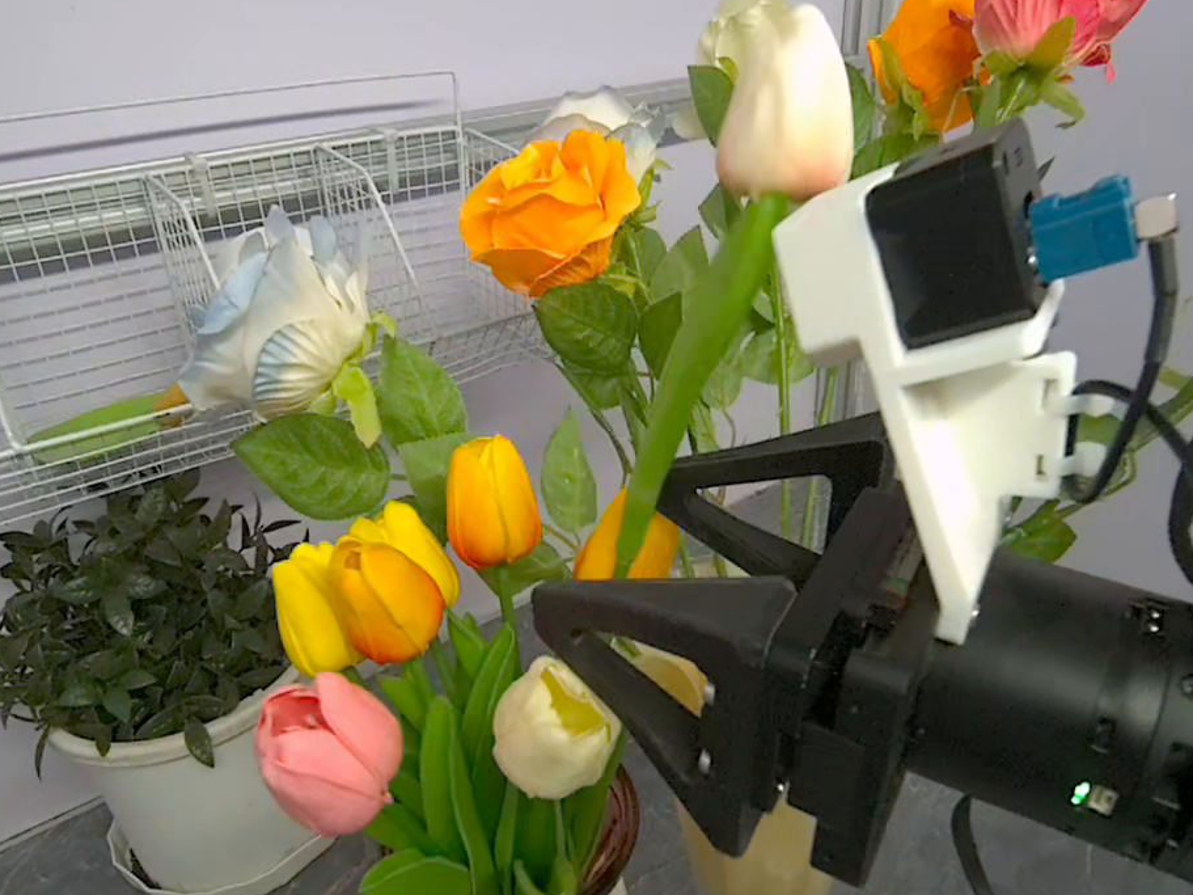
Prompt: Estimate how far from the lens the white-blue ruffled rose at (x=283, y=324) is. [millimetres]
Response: The white-blue ruffled rose at (x=283, y=324) has a depth from the camera of 314 millimetres.

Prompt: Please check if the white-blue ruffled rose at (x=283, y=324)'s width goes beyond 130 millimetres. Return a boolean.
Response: False

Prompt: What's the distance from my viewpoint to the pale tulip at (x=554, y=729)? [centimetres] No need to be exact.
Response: The pale tulip at (x=554, y=729) has a depth from the camera of 26 centimetres.

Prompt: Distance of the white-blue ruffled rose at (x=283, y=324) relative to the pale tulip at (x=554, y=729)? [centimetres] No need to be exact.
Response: From the pale tulip at (x=554, y=729) to the white-blue ruffled rose at (x=283, y=324) it is 17 centimetres.

